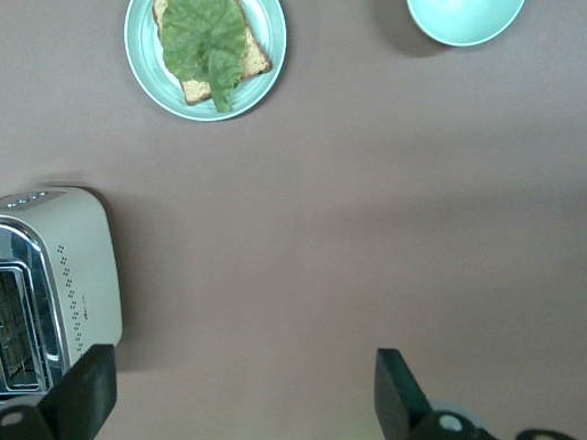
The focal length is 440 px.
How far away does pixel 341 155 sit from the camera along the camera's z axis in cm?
58.8

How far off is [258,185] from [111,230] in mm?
219

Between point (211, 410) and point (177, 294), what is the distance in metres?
0.20

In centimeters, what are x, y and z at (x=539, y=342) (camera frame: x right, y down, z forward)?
(35.9, 17.9, 66.4)

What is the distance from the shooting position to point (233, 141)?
0.58m

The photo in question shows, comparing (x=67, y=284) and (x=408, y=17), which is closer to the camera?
(x=67, y=284)

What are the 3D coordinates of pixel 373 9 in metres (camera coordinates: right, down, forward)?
(0.099, -0.261, 0.542)

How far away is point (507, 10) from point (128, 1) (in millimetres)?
455

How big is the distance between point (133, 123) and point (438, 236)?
44.1cm

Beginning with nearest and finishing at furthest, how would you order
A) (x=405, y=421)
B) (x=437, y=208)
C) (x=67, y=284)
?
(x=405, y=421)
(x=67, y=284)
(x=437, y=208)

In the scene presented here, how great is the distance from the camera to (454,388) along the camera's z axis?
2.239 ft

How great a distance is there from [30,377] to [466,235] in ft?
1.88

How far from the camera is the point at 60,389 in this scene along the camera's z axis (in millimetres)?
118

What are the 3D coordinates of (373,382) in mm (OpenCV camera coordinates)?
(120, 245, 679)

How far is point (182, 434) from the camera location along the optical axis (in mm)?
703

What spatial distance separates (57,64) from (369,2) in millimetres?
408

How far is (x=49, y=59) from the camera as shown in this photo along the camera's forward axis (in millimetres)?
551

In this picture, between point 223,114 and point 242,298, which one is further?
point 242,298

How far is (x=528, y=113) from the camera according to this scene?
0.58 m

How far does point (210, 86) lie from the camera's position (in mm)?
531

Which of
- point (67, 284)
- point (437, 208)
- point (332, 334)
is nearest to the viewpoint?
point (67, 284)

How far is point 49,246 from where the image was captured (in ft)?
1.47

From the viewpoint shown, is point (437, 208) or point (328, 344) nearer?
point (437, 208)
